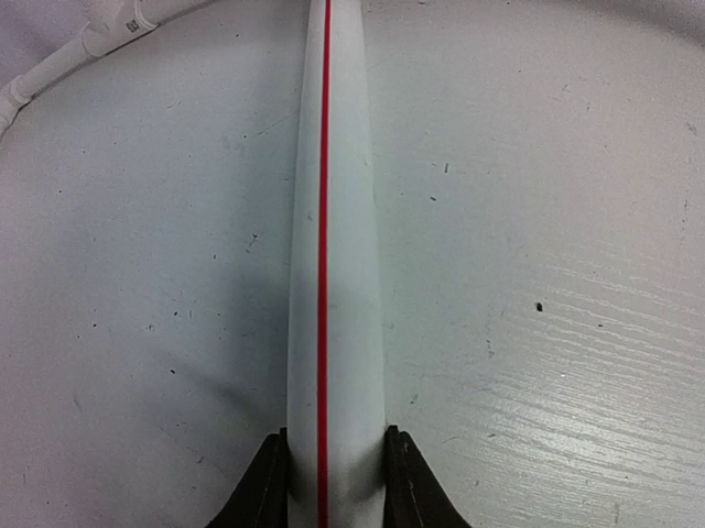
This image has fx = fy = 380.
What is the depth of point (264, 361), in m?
0.114
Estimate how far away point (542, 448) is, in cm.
8.4
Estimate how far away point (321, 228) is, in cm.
11.8
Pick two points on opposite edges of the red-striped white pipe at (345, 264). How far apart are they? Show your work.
Physical size ≈ 2.7 cm
Endpoints: (292, 264), (377, 264)
Size in pixels = 377 - 292 = 85 px
